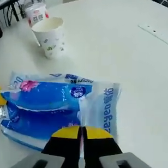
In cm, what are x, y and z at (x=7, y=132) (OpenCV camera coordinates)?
(-12.3, 8.2, 14.5)

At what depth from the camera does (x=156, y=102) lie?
182mm

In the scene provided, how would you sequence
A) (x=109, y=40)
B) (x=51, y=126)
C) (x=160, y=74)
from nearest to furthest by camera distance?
(x=51, y=126)
(x=160, y=74)
(x=109, y=40)

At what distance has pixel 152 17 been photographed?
1.314 ft

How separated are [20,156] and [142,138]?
0.195 meters

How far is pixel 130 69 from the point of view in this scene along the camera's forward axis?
0.761 feet

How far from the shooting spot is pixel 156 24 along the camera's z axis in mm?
358

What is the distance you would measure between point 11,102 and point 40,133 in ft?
0.224

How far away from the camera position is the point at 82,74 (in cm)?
23.0

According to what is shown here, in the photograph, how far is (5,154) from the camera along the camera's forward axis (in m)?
0.139

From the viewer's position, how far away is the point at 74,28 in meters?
0.346

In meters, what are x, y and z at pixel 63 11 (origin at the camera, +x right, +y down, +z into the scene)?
(-0.095, -0.343, 0.461)

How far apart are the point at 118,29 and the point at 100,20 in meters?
0.080

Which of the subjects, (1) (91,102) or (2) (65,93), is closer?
(2) (65,93)

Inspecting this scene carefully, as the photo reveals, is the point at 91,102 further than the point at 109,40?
No

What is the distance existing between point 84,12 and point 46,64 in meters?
0.333

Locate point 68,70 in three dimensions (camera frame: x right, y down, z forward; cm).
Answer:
(-3.2, -2.8, 23.9)

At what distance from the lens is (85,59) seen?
25.6cm

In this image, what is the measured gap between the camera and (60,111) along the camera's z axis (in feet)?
0.491

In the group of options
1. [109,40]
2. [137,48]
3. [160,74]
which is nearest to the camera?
[160,74]

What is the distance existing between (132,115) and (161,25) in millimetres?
424

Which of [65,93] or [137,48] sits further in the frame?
[137,48]

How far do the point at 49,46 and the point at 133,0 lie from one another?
73.8 cm
